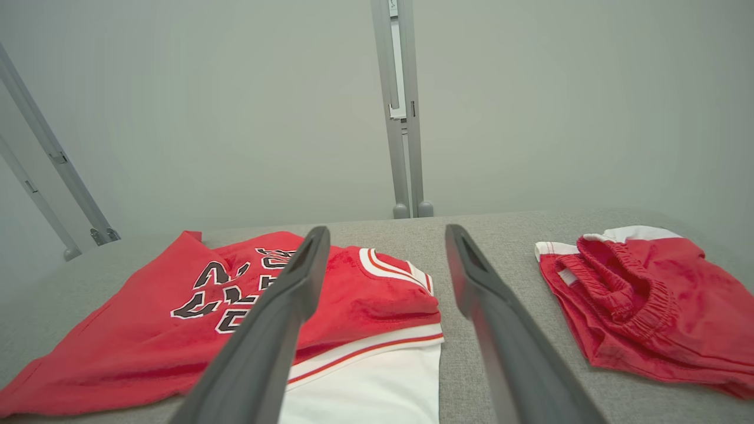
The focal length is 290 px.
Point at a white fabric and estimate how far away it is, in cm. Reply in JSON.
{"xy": [380, 390], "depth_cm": 22.1}
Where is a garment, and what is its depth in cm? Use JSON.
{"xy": [132, 357], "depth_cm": 25.8}
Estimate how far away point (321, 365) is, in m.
0.244
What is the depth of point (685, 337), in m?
0.192
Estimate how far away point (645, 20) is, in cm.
51.6
